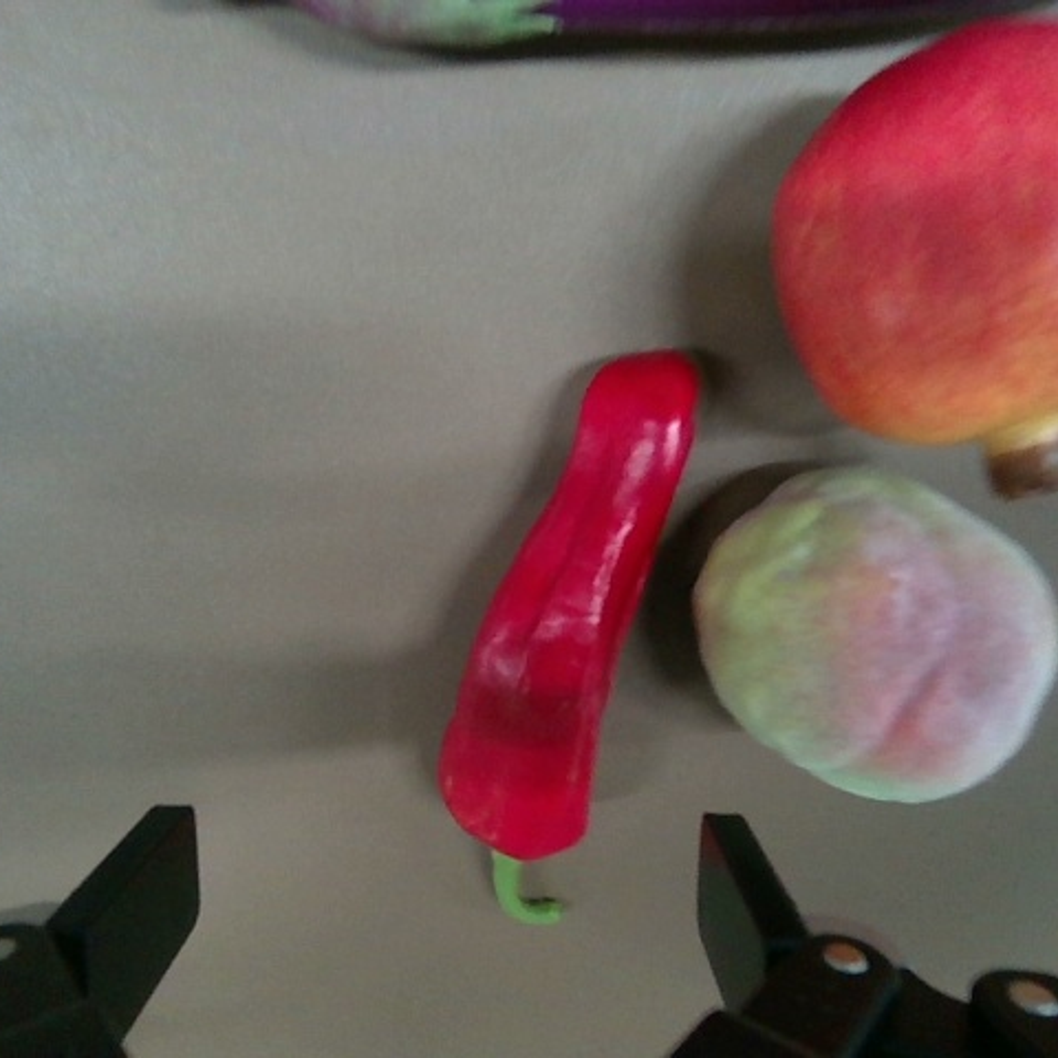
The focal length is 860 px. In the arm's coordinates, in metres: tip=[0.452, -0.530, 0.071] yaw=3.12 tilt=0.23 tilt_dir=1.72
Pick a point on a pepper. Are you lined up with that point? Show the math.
Pepper: at (536, 682)
Spot straight below the gripper: (452, 735)
Offset right in the image: about 0.021 m
Offset up in the image: about 0.018 m
Image right, in the arm's axes = (cos(yaw), sin(yaw)) = (cos(3.12), sin(3.12)) = (-1.000, 0.022)
Image up, in the arm's axes = (-sin(yaw), cos(yaw)) = (-0.022, -1.000)
Move = offset right * image right + offset up * image up = 0.021 * (-1.000, 0.022) + 0.018 * (-0.022, -1.000) = (-0.021, -0.018) m
Goal = tip + move = (0.452, -0.530) + (-0.021, -0.018) = (0.431, -0.548) m
Distance to move = sqrt((-0.021)^2 + (-0.018)^2) = 0.028 m
Lined up (within 0.02 m)? 0.028 >= 0.02, so no
